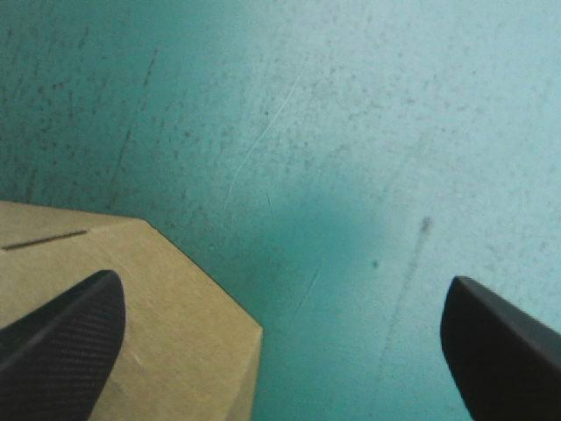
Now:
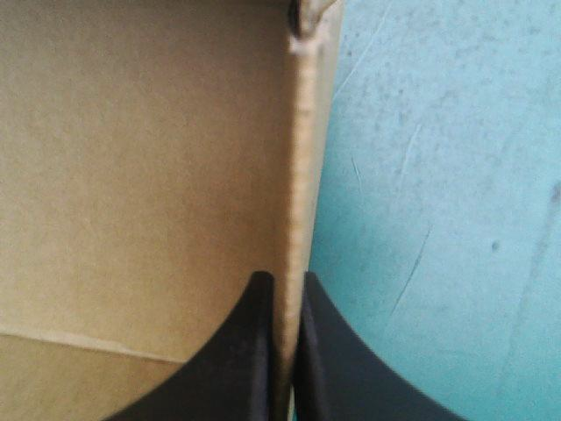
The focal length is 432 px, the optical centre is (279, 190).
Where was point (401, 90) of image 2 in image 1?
[306, 143]
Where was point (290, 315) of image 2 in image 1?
moved
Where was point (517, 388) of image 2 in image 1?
[391, 376]
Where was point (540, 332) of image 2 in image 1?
[408, 333]
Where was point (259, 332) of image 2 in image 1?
on the gripper
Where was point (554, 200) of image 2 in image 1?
[423, 231]
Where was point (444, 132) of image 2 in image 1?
[339, 176]
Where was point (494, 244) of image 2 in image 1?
[375, 263]
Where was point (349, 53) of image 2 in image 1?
[266, 113]
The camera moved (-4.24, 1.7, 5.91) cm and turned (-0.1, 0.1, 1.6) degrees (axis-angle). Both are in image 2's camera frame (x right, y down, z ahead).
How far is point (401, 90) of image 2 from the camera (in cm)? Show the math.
Same point in image 1: (306, 143)
Lens distortion: small
Corrected for the turn = (306, 143) rotated by (0.1, -0.1, -1.6) degrees = (304, 142)
Parallax in x = 304 - 401 = -97 px
Pixels from centre = 304 - 279 = 25 px
Depth = (focal length * move right - pixels from centre * move ahead) / parallax = (432 * (-4.24) - 25 * 5.91) / (-97) = (-1831.68 - 147.75) / (-97) = -1979.43 / (-97) = 20.4 cm
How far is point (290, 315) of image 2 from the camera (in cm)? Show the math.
Same point in image 1: it moved, so can't triangulate
Depth by eye ~ 9.6 cm
